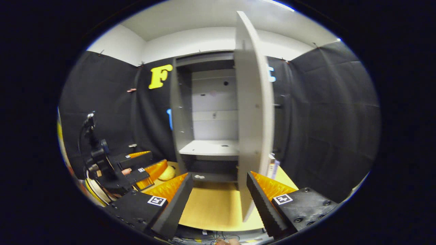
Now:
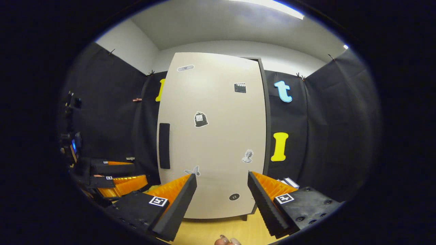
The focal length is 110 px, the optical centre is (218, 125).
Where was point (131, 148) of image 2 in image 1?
[132, 136]
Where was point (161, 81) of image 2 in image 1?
[152, 70]
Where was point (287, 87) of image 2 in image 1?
[271, 69]
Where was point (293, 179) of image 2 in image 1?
[280, 152]
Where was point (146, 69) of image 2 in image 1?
[136, 60]
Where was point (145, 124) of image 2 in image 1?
[142, 111]
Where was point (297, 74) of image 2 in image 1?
[282, 57]
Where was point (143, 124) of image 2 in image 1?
[140, 112]
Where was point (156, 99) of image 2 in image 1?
[150, 87]
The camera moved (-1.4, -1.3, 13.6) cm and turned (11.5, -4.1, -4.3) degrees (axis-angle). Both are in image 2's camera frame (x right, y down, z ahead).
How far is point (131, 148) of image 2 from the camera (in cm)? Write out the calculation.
Same point in image 1: (132, 136)
Lens distortion: too large to triangulate
Estimated depth ~ 86.0 cm
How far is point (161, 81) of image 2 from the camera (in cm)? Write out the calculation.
Same point in image 1: (152, 70)
Lens distortion: too large to triangulate
Estimated depth ~ 110.9 cm
